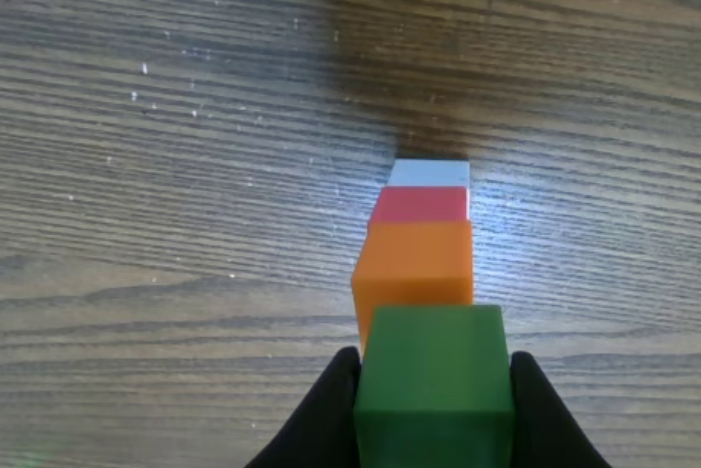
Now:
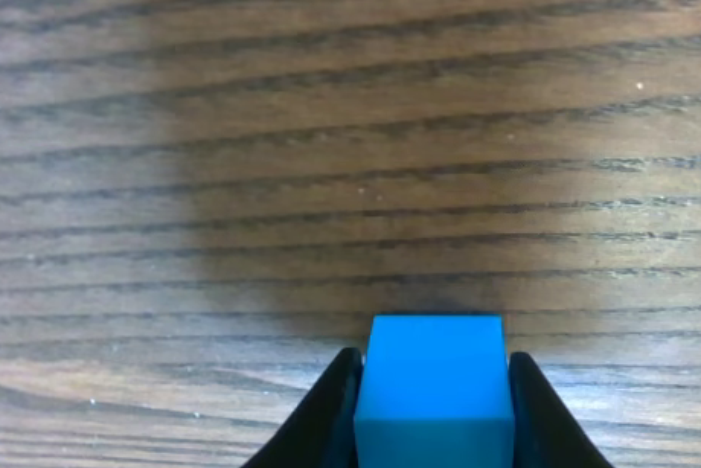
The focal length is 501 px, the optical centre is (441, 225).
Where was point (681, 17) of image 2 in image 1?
out of view
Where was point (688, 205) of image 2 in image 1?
out of view
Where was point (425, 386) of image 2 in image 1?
moved
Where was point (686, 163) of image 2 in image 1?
out of view
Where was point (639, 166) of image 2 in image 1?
out of view
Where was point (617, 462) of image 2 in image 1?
out of view
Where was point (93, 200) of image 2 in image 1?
out of view
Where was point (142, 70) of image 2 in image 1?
out of view
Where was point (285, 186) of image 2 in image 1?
out of view
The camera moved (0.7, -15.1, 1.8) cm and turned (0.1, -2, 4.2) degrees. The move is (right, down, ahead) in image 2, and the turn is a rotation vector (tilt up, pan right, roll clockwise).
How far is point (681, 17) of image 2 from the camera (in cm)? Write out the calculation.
In image 1: out of view, so can't triangulate
Depth: about 7.9 cm
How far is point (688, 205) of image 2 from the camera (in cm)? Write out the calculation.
In image 1: out of view, so can't triangulate
Depth: about 9.2 cm
